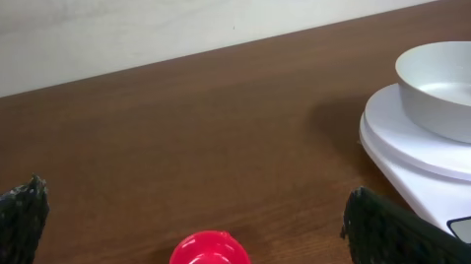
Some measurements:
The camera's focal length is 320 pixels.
Lateral offset direction of the white scale seen at (451, 176) relative to the TCP: left or right?
Right
Would the red scoop seen at (208, 249) remain out ahead of the end effector after it moves 40 mm forward? Answer yes or no.
Yes
Tell me whether the bowl seen at (455, 74) is left or right of the end effector.
Right
Tell me how much farther the gripper must advance to line up with the white scale seen at (451, 176).
126 mm
Report the distance the bowl seen at (455, 74) lies ahead of the fingertips along the gripper's heading.
228 mm
What's the horizontal offset of the red scoop seen at (208, 249) from the tool tip in this view?
6 mm to the right
Looking through the wrist camera, do I go up or down to face the red scoop seen at (208, 249) head-on?
Down
